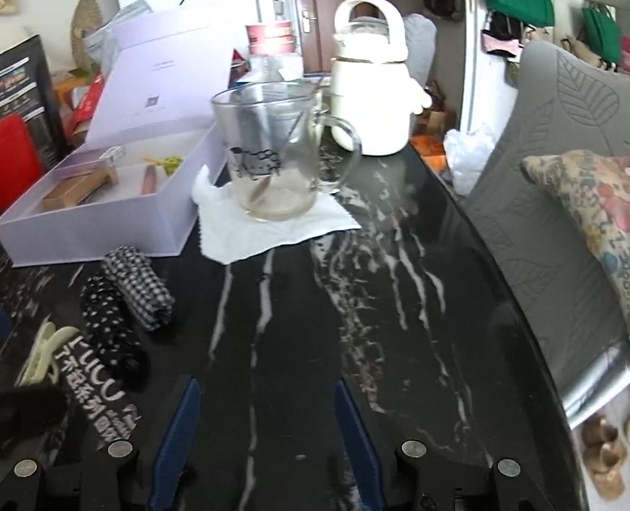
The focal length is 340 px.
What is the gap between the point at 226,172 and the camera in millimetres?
377

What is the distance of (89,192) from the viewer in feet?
1.098

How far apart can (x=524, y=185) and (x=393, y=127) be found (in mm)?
208

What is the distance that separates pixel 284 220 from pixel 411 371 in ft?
0.543

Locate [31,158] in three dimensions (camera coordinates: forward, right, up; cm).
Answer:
(33.5, -38.9, 15.5)

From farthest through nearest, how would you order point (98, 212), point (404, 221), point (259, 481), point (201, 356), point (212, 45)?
point (212, 45) > point (404, 221) > point (98, 212) > point (201, 356) > point (259, 481)

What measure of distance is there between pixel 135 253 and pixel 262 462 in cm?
17.2

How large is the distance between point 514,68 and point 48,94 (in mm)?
2098

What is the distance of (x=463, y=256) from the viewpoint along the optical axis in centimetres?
25.2

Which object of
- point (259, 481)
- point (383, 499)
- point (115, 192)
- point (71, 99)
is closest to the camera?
point (383, 499)

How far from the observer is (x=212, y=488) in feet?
0.403

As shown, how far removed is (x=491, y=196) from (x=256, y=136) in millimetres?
395

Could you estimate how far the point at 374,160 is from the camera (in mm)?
389

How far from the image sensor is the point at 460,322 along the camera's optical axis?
0.200m

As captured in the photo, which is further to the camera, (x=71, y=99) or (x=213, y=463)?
(x=71, y=99)

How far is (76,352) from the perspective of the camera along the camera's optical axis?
0.525 ft

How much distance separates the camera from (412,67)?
53.1cm

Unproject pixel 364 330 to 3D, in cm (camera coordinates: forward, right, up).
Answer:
(19.8, 3.1, -4.4)

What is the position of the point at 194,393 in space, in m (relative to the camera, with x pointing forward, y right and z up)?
(0.097, -0.039, -0.045)

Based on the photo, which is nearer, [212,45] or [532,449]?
[532,449]

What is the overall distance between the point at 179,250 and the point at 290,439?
17.8 centimetres

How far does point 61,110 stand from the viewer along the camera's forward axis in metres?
0.497

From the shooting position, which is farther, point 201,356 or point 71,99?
point 71,99
